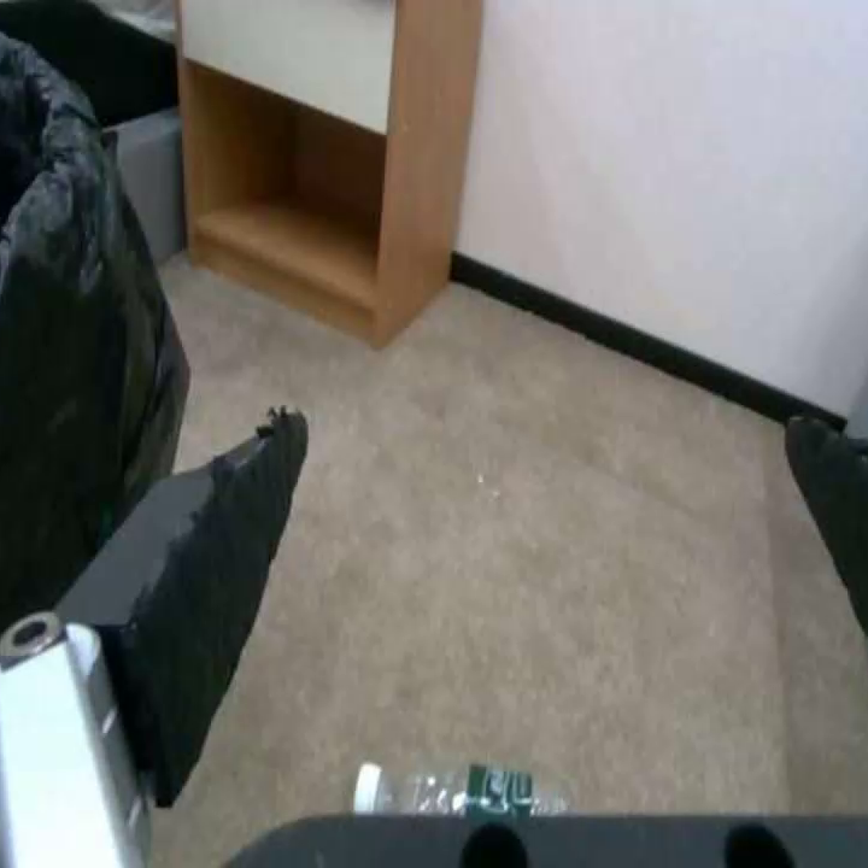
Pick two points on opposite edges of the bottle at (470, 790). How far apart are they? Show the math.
Real span ~ 19.1 cm
Edge pixels: (356, 788), (560, 793)
Span in pixels = sqrt((560 - 356)**2 + (793 - 788)**2) = 204 px
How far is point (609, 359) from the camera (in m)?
1.195
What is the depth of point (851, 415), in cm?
112.7
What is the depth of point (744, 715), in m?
0.670
